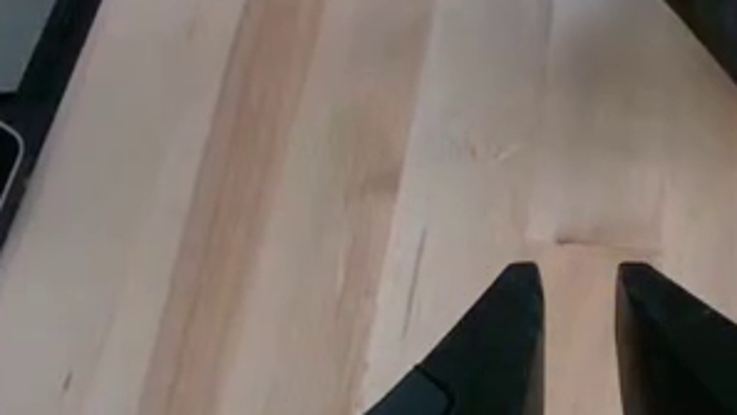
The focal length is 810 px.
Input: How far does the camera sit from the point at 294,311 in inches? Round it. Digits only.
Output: 11
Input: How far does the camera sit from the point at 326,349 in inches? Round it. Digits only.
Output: 11
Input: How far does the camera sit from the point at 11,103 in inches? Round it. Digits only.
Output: 13
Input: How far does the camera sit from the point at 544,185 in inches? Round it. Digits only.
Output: 11
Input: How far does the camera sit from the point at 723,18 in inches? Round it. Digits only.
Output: 9
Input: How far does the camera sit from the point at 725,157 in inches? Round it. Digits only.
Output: 10
